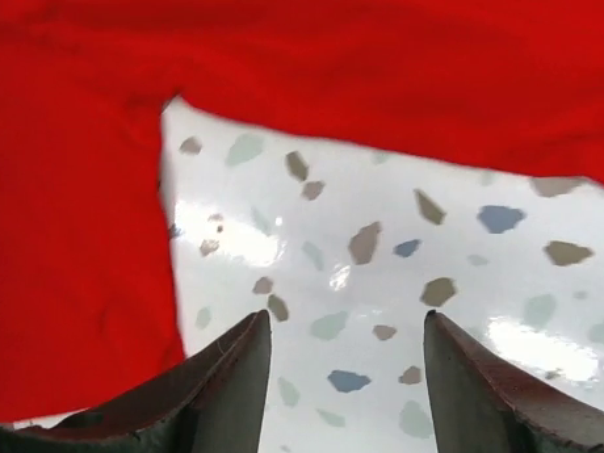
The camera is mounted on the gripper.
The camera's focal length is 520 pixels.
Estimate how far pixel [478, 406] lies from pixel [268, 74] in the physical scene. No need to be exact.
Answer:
0.18m
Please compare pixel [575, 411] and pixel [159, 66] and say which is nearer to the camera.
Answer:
pixel [575, 411]
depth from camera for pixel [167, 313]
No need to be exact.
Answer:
0.26m
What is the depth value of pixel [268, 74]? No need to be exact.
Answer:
0.23m
